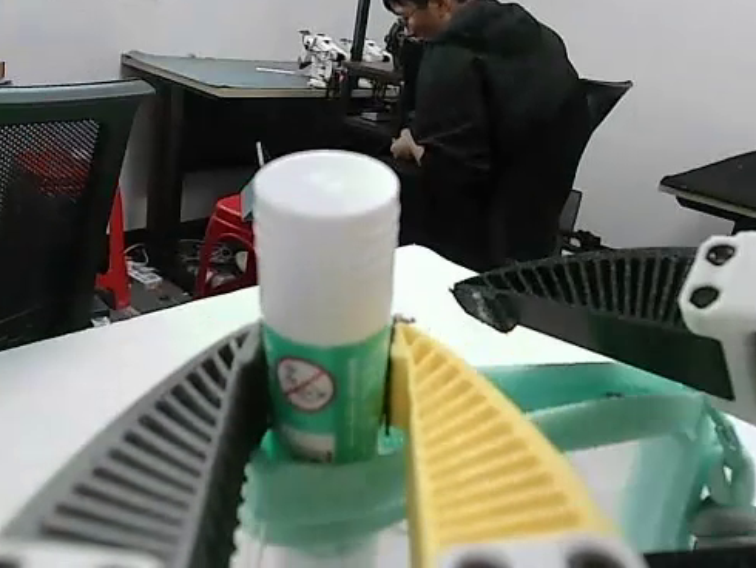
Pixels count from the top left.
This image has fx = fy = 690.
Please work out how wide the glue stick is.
My estimate is 20 millimeters.
